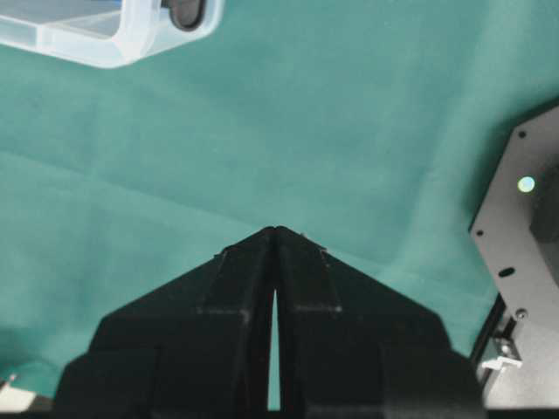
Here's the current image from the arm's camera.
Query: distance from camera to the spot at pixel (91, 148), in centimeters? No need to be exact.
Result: 47 cm
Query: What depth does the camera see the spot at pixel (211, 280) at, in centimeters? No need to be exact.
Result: 11 cm
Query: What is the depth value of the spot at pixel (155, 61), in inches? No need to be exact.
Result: 17 in
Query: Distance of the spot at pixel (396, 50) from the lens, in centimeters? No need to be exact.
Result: 40 cm
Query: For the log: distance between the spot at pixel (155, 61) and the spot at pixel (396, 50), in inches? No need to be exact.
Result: 7 in
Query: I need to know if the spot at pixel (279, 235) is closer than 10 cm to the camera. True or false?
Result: false
